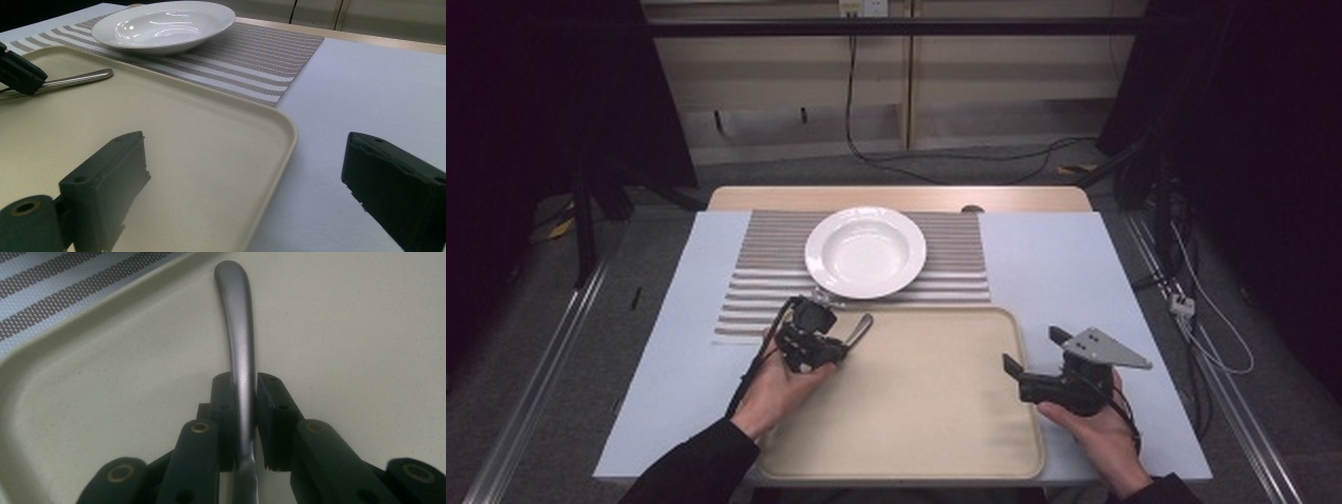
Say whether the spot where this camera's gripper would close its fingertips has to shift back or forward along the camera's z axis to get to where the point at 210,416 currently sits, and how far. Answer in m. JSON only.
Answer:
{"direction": "back", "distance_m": 0.038}

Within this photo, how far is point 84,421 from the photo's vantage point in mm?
109

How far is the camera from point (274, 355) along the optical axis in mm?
124

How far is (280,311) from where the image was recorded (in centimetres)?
13.1

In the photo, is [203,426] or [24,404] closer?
[203,426]

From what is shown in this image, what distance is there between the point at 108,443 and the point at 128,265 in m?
0.101

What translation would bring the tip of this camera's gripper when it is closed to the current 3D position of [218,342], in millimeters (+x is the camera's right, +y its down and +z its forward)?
(-12, -27, 10)

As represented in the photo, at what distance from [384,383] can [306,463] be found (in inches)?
3.73

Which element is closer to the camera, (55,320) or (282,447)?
(282,447)

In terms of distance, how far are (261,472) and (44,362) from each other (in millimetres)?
116

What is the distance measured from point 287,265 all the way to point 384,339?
7.2 cm

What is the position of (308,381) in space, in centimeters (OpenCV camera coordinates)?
(4.6, 0.2, 12.2)

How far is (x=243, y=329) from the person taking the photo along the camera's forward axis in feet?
0.335

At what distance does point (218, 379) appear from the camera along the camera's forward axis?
0.095 metres

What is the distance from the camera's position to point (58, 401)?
0.361ft

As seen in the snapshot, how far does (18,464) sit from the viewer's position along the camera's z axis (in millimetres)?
98

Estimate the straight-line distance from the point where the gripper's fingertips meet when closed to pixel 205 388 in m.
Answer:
0.019

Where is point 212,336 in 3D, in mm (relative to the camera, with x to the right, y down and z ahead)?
(-6, -23, 124)

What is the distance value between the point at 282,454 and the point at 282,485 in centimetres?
4.1

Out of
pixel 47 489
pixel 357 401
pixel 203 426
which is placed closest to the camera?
pixel 203 426

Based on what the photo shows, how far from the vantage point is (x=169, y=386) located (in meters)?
0.116

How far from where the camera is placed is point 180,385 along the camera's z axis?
4.58 inches

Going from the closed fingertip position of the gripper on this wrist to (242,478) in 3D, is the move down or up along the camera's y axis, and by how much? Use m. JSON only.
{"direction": "down", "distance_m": 0.030}

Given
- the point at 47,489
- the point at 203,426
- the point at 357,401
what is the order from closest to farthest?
the point at 203,426 → the point at 47,489 → the point at 357,401

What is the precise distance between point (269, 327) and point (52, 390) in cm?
11.6

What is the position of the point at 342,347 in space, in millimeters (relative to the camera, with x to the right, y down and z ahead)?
(67, -17, 128)

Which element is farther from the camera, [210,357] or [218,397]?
[210,357]
